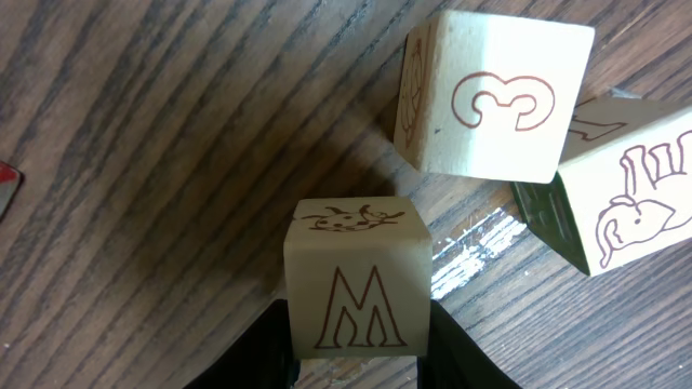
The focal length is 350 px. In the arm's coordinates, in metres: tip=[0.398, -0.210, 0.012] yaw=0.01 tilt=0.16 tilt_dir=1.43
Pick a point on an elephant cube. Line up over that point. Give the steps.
Elephant cube: at (609, 214)
Going straight down, the gripper lands at: (343, 319)
Offset right in the picture: about 0.055 m
Offset up in the picture: about 0.034 m
Picture right, in the arm's axes = (cos(yaw), sin(yaw)) = (cos(0.01), sin(0.01)) = (1.000, 0.010)
Picture up, in the arm's axes = (-sin(yaw), cos(yaw)) = (-0.010, 1.000)
Move = offset right * picture right + offset up * picture up = 0.055 * (1.000, 0.010) + 0.034 * (-0.010, 1.000) = (0.055, 0.035) m
Target = tip + move = (0.398, -0.210) + (0.055, 0.035) = (0.453, -0.175) m
Length of the move = sqrt(0.055^2 + 0.035^2) = 0.065 m
Lined up before the move (within 0.02 m)? 0.065 >= 0.02, so no
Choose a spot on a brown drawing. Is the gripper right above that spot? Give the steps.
Brown drawing: at (361, 339)
Going straight down, the gripper lands at: (343, 319)
Offset right in the picture: about 0.003 m
Offset up in the picture: about 0.007 m, ignoring height (the point only appears below the landing spot because of the viewpoint)
Picture right, in the arm's axes = (cos(yaw), sin(yaw)) = (cos(0.01), sin(0.01)) = (1.000, 0.010)
Picture up, in the arm's axes = (-sin(yaw), cos(yaw)) = (-0.010, 1.000)
Move = offset right * picture right + offset up * picture up = 0.003 * (1.000, 0.010) + 0.007 * (-0.010, 1.000) = (0.003, 0.007) m
Target = tip + move = (0.398, -0.210) + (0.003, 0.007) = (0.401, -0.203) m
Length of the move = sqrt(0.003^2 + 0.007^2) = 0.008 m
Lined up (within 0.02 m)? 0.008 < 0.02, so yes
